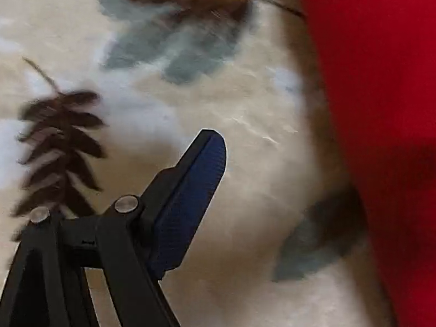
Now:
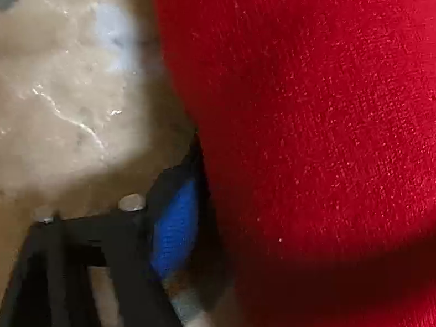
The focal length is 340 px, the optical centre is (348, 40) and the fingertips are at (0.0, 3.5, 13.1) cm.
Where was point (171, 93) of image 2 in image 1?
[326, 118]
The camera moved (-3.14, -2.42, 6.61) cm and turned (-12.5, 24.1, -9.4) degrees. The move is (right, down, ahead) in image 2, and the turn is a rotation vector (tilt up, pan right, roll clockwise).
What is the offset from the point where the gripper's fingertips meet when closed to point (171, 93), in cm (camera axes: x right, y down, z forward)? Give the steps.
In image 1: (326, 118)
Lens distortion: noticeable, but triangulation still works here
Corrected for the turn = (326, 118) rotated by (12.5, -24.1, 9.4) degrees = (163, 29)
Parallax in y = 29 - 93 = -64 px
Pixels from centre = 29 - 40 = -11 px
Depth = (focal length * move down - pixels from centre * move ahead) / parallax = (340 * (-2.42) - (-11) * 6.61) / (-64) = (-822.8 - (-72.71)) / (-64) = -750.09 / (-64) = 11.7 cm
Right of the camera ≈ -6.8 cm
Down from the camera ≈ 2.0 cm
From the fingertips = (right, down, depth) - fingertips = (-6.8, 2.0, 11.7) - (0.0, 3.5, 13.1) = (-6.8, -1.5, -1.4) cm
If I closed now, would that point be between the fingertips? no
